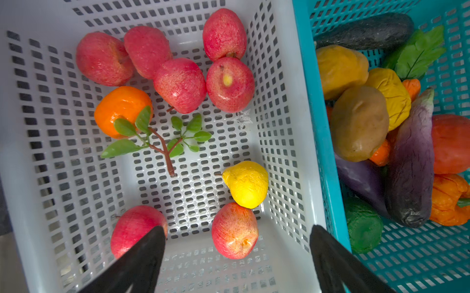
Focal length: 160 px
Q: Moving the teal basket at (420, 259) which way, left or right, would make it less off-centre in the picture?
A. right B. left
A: B
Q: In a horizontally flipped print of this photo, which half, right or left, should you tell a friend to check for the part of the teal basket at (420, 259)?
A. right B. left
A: B
